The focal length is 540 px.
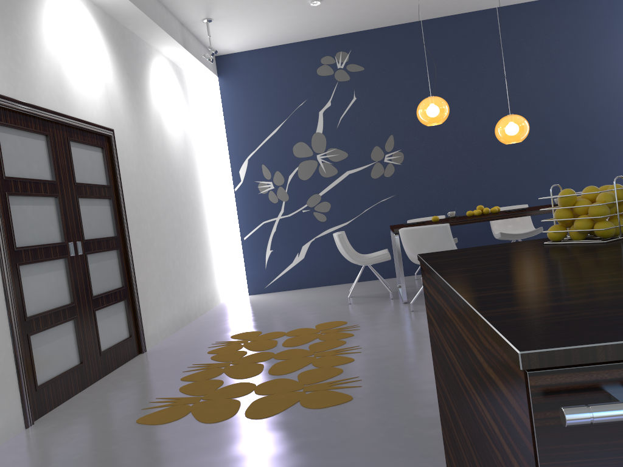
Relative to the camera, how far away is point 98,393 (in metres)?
3.79

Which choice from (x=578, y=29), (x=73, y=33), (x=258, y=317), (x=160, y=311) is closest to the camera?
(x=73, y=33)

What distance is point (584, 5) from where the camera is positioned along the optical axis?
23.7ft

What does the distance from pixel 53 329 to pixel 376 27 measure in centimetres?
583

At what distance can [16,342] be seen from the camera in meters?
3.24

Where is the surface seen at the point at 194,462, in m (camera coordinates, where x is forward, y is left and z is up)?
(2.44, 0.53, -1.04)

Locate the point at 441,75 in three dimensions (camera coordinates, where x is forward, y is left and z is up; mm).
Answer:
(7456, -1795, 2182)

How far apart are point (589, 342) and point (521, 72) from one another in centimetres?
757

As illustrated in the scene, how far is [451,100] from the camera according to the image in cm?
746

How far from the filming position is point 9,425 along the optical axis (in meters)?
3.10

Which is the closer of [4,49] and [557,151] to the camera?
[4,49]

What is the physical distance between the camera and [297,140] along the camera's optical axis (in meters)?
7.71

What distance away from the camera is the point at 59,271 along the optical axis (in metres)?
3.86

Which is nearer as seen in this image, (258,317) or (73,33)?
(73,33)

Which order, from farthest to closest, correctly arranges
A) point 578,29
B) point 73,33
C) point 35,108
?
1. point 578,29
2. point 73,33
3. point 35,108

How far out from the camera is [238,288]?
8210 millimetres

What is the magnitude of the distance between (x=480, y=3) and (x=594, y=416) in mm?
7572

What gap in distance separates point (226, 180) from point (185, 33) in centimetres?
233

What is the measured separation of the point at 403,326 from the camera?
14.9 ft

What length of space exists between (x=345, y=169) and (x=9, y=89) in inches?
189

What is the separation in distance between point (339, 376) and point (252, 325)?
2.28 metres

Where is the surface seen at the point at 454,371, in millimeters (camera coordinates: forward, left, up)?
(1277, -338, -326)
